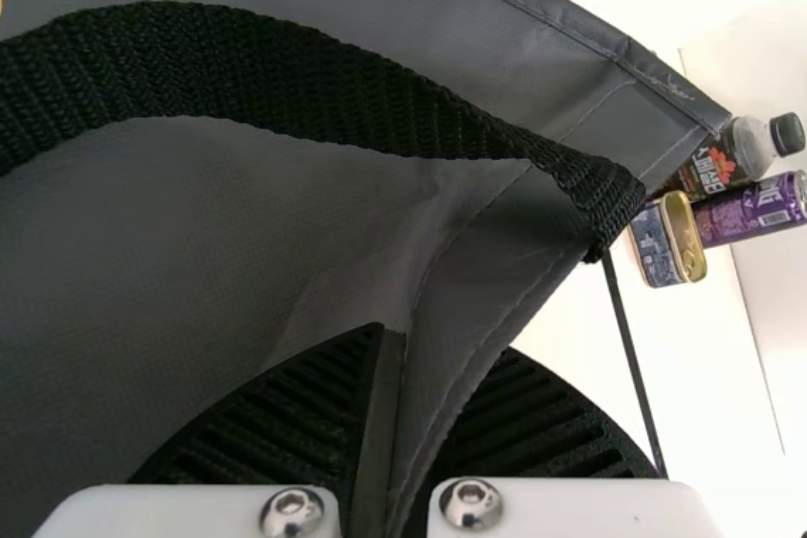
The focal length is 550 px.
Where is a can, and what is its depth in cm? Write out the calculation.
Pixel: (779, 203)
Endpoints: (749, 186), (763, 234)
Span in pixels = √((763 - 749)² + (234 - 186)²) = 50 px
Physical span ≈ 4.9 cm
Depth = focal length × physical span / span in pixels = 550 × 4.9 / 50 = 53.9 cm
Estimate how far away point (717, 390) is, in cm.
64.3
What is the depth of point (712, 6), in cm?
64.7
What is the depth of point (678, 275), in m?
0.552
